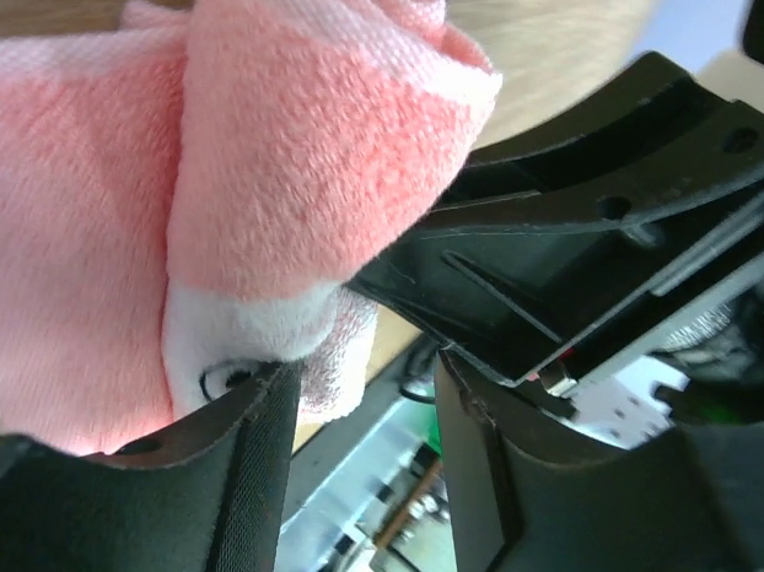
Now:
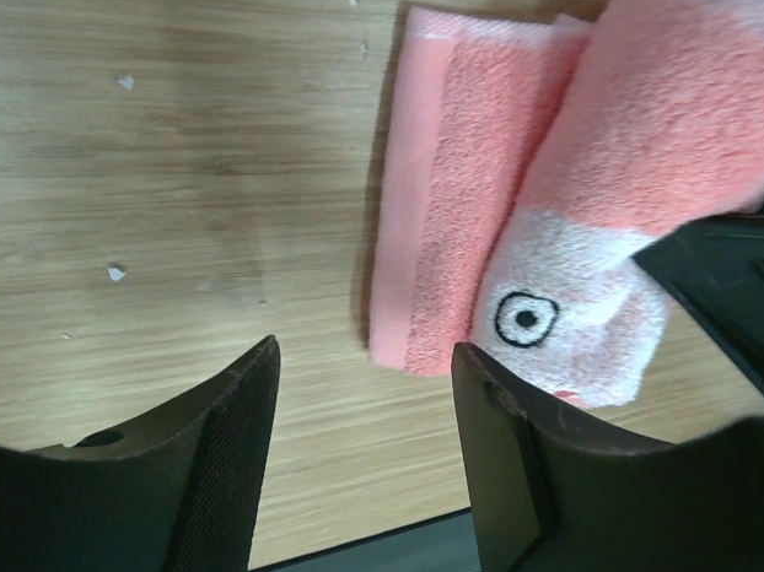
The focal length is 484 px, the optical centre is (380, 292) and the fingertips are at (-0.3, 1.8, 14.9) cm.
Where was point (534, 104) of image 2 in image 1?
[139, 153]
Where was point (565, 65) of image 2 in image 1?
[165, 86]
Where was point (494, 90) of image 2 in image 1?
[56, 154]
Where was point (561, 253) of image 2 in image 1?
[247, 332]
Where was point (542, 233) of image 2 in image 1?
[217, 317]
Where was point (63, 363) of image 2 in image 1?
out of view
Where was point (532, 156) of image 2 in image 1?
[167, 215]
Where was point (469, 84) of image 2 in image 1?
[7, 152]
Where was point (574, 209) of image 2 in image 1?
[242, 291]
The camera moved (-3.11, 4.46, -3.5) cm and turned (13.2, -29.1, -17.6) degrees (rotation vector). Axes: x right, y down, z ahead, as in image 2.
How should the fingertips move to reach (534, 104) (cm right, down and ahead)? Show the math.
In image 1: (139, 153)
Lens distortion: small
Without the rotation = (139, 153) rotated by (-13.2, 29.1, 17.6) degrees = (433, 254)
Shift in y = 254 - 104 = 150 px
Pixels from centre = 254 - 292 = -38 px
Depth = (focal length * move down - pixels from centre * move ahead) / shift = (484 * 4.46 - (-38) * (-3.5)) / 150 = (2158.64 - 133) / 150 = 2025.64 / 150 = 13.5 cm
Right of the camera = (x - centre x) * depth / focal length = (534 - 380) * 13.5 / 484 = 4.3 cm
Down from the camera = (y - centre y) * depth / focal length = (104 - 292) * 13.5 / 484 = -5.2 cm
From the fingertips = (right, down, depth) - fingertips = (4.3, -5.2, 13.5) - (-0.3, 1.8, 14.9) = (4.6, -7.0, -1.4) cm
Would the fingertips close on that exact spot? no
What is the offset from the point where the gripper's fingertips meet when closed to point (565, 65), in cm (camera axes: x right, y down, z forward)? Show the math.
In image 1: (165, 86)
Lens distortion: small
Without the rotation = (165, 86) rotated by (-13.2, 29.1, 17.6) degrees = (473, 204)
Shift in y = 204 - 65 = 139 px
Pixels from centre = 204 - 292 = -88 px
Depth = (focal length * move down - pixels from centre * move ahead) / shift = (484 * 4.46 - (-88) * (-3.5)) / 139 = (2158.64 - 308) / 139 = 1850.64 / 139 = 13.3 cm
Right of the camera = (x - centre x) * depth / focal length = (565 - 380) * 13.3 / 484 = 5.1 cm
Down from the camera = (y - centre y) * depth / focal length = (65 - 292) * 13.3 / 484 = -6.2 cm
From the fingertips = (right, down, depth) - fingertips = (5.1, -6.2, 13.3) - (-0.3, 1.8, 14.9) = (5.4, -8.0, -1.6) cm
Would the fingertips close on that exact spot? no
